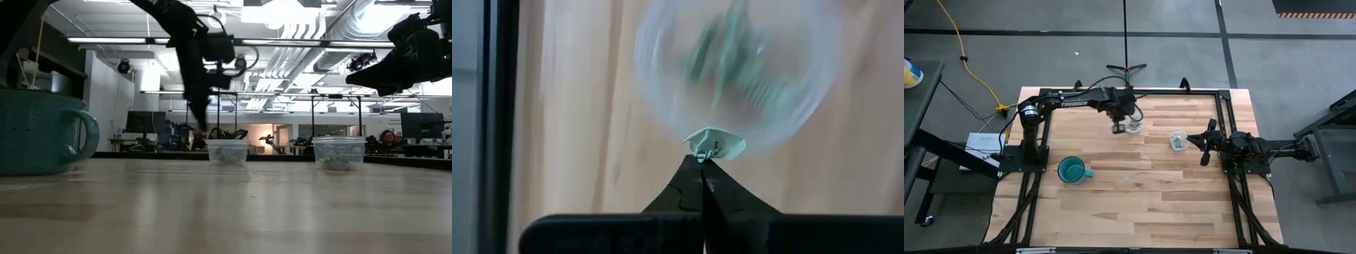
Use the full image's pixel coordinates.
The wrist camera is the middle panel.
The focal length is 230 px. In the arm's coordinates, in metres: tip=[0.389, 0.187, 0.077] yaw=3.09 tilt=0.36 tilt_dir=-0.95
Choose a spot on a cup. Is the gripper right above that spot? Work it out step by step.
Cup: at (734, 70)
Spot straight below the gripper: (714, 145)
Offset right in the image ≈ 0.015 m
Offset up in the image ≈ 0.059 m
Image right, in the arm's axes = (cos(yaw), sin(yaw)) = (cos(3.09), sin(3.09)) = (-0.999, 0.052)
Image up, in the arm's axes = (-sin(yaw), cos(yaw)) = (-0.052, -0.999)
Move = offset right × image right + offset up × image up = 0.015 × (-0.999, 0.052) + 0.059 × (-0.052, -0.999) = (-0.018, -0.058) m
Goal = tip + move = (0.389, 0.187) + (-0.018, -0.058) = (0.371, 0.129) m
Distance to move = √((-0.018)² + (-0.058)²) = 0.061 m
Lined up (within 0.02 m)? 0.061 ≥ 0.02, so no
